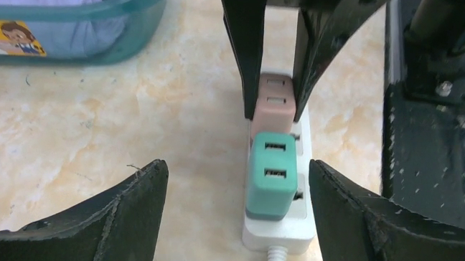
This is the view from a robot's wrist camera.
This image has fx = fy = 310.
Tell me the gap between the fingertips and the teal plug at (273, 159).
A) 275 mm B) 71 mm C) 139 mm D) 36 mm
D)
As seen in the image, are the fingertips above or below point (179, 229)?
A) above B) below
A)
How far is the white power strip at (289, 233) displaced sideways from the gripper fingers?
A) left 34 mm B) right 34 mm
B)
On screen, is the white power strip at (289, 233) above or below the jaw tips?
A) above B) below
B)
